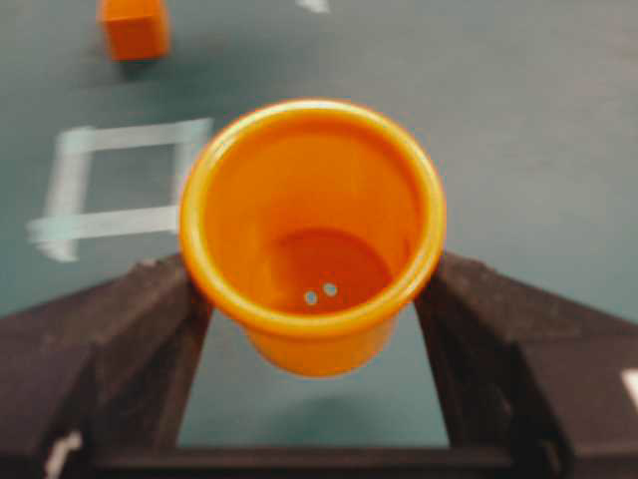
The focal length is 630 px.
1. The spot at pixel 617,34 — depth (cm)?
30.2 centimetres
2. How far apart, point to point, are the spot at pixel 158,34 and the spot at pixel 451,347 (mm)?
216 millimetres
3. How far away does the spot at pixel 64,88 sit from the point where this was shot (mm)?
292 millimetres
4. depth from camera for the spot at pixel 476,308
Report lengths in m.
0.115 metres
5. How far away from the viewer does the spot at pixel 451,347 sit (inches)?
5.4 inches
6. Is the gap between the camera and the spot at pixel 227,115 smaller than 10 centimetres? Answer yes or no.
no
